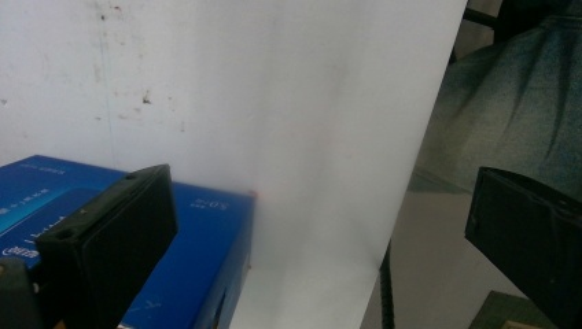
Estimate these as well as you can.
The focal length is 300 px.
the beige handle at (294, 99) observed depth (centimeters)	beige handle not found
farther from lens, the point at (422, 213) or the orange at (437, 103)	not in view
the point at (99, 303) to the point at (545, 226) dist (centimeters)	9.9
